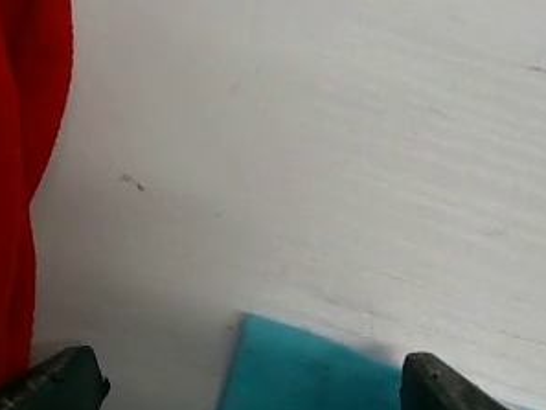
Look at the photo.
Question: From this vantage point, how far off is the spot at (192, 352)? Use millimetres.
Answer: approx. 153 millimetres

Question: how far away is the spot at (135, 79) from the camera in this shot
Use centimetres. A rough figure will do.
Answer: approx. 16 centimetres

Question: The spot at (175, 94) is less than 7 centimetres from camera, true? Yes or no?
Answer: no

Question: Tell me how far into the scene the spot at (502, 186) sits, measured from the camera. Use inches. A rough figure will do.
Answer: approx. 7 inches

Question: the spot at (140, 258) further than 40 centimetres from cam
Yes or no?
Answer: no

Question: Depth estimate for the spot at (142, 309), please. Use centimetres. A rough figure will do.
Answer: approx. 15 centimetres

